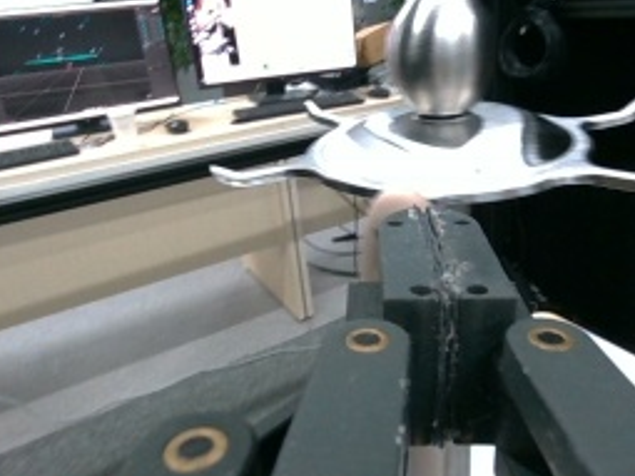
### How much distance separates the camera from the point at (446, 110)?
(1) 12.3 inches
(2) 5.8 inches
(2) 5.8 inches

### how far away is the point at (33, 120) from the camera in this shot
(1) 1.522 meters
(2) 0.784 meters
(1) 1.522 meters

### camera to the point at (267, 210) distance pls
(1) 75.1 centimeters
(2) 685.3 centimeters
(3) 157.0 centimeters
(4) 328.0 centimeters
(3) 157.0 centimeters

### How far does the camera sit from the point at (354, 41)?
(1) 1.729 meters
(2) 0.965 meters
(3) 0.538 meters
(1) 1.729 meters

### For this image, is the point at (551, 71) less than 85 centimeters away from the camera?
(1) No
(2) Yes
(1) No

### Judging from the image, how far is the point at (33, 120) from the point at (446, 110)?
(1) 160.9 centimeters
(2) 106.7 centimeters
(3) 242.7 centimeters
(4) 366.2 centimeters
(1) 160.9 centimeters

